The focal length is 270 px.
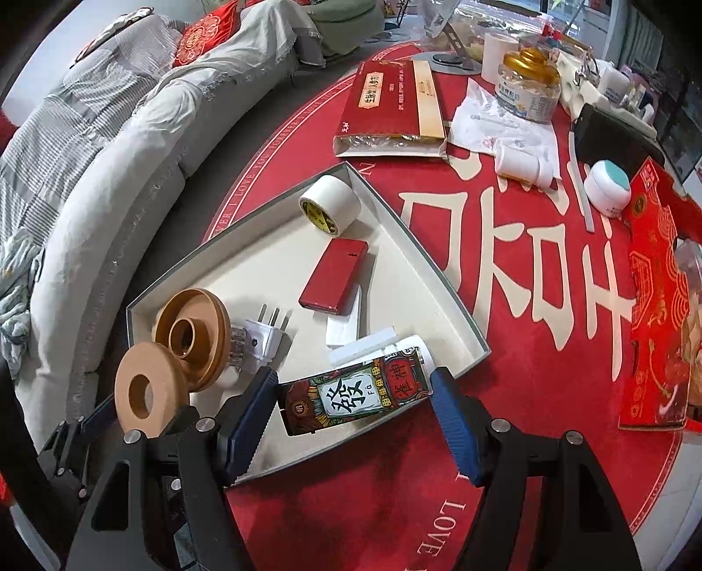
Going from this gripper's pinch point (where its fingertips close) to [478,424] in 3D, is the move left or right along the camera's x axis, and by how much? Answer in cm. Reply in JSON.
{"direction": "right", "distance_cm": 4.0}

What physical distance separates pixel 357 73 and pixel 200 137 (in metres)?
0.722

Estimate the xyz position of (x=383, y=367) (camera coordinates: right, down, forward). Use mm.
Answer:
(13, 29, 112)

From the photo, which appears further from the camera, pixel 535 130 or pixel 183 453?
pixel 535 130

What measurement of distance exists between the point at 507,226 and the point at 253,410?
0.826 ft

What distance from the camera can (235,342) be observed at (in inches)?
7.55

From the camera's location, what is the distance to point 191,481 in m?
0.051

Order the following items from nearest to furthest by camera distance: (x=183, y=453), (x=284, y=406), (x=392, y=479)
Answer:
(x=183, y=453)
(x=284, y=406)
(x=392, y=479)

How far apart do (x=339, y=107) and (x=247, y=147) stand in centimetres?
87.9

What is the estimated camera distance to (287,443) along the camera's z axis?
186 millimetres

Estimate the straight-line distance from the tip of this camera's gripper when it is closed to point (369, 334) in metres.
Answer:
0.078

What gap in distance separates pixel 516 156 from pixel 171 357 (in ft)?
1.136

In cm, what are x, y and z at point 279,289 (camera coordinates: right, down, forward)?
(-6.5, -1.0, 23.2)

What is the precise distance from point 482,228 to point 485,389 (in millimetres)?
142

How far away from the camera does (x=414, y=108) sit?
0.886 feet

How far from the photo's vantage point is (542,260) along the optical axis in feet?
0.672

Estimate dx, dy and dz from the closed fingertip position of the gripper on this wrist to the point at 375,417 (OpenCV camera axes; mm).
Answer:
(14, 42, 40)

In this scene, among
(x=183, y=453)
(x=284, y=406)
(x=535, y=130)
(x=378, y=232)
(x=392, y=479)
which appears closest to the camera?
(x=183, y=453)

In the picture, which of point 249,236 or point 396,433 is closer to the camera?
point 396,433

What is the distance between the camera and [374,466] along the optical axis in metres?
0.174

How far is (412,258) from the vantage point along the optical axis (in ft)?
0.702

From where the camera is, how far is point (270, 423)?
19.3cm

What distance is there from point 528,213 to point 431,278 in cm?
14.1

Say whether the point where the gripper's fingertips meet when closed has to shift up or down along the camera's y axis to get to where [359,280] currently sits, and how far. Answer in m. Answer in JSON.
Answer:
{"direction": "up", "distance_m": 0.053}

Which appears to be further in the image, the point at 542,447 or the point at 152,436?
the point at 152,436

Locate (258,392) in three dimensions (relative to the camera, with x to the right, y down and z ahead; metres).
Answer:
(-0.037, 0.035, 0.096)

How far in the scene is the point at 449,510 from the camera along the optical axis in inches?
5.94
